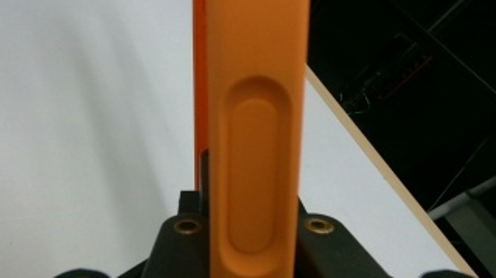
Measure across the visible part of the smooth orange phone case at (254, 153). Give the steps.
True size ≈ 1.3 cm
Edge pixels: (210, 153), (299, 153)
Size in pixels = 299 − 210 = 89 px
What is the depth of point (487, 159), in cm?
149.0
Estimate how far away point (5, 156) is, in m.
0.189
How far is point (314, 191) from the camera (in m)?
0.327
